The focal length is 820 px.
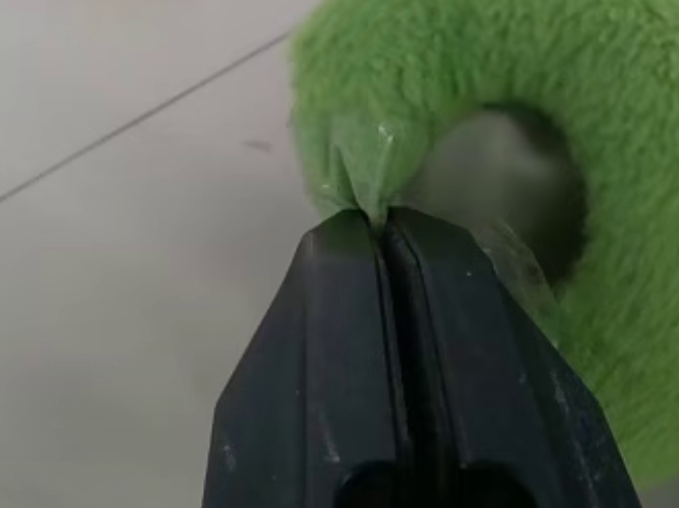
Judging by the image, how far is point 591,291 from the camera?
0.318 ft

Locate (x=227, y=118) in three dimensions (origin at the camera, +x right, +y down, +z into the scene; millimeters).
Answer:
(-42, -51, 301)

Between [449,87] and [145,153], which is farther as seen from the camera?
[145,153]

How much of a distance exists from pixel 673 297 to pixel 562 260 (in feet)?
0.043

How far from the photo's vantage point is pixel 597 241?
0.096m

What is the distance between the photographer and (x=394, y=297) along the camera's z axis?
83 mm

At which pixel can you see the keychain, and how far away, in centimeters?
[614,118], 9.1 centimeters

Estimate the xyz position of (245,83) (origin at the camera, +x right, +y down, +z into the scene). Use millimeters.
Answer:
(-37, -67, 315)

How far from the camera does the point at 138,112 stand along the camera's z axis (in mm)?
300

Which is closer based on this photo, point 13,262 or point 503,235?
point 503,235

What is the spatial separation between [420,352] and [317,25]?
0.154 feet

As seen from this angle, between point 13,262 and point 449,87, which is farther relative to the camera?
point 13,262

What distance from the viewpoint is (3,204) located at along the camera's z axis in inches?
10.49

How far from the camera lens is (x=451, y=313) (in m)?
0.073

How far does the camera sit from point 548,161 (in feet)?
0.326

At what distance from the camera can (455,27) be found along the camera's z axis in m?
0.092

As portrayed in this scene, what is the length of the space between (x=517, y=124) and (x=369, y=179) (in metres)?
0.020
